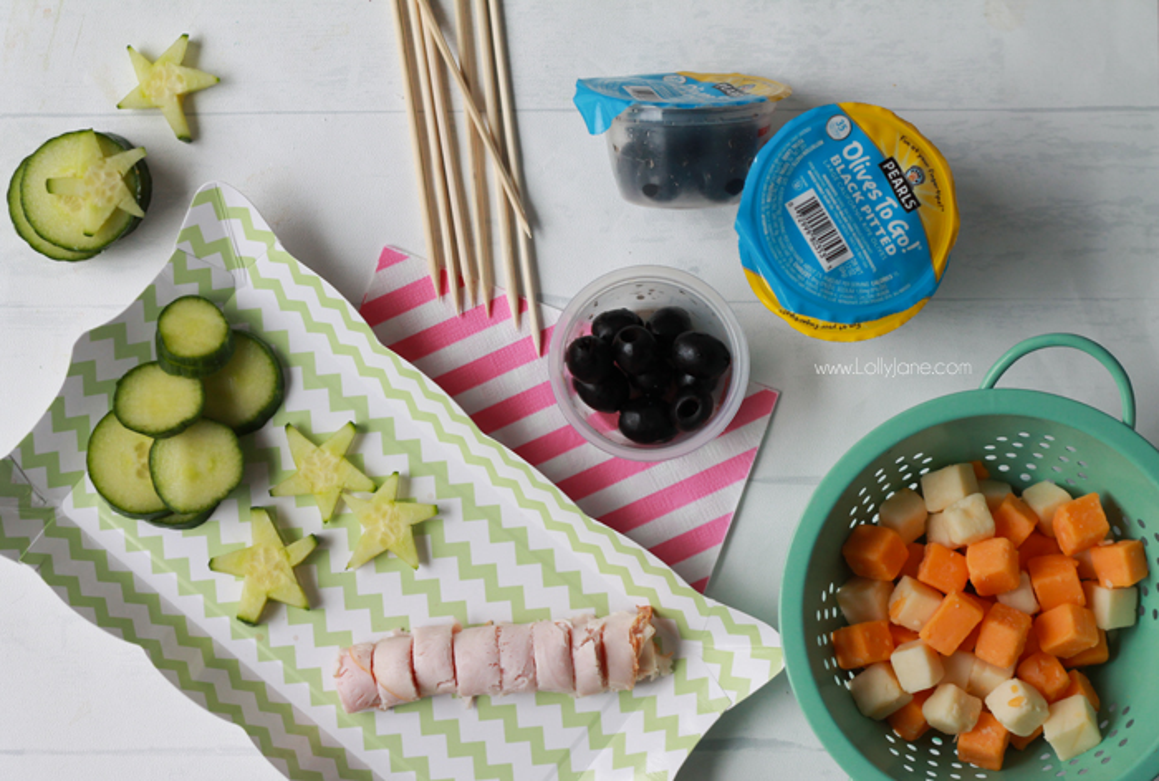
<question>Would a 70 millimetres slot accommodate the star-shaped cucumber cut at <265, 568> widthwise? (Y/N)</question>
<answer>Y</answer>
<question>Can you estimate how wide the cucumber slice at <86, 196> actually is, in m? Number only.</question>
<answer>0.044</answer>
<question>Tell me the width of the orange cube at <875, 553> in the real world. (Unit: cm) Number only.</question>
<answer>1.9</answer>
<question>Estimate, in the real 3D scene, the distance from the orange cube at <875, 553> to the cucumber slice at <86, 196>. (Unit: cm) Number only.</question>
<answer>28.1</answer>
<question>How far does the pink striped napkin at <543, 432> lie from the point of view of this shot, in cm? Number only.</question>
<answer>35.5</answer>
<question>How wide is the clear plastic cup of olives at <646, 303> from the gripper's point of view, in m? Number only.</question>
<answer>0.065</answer>
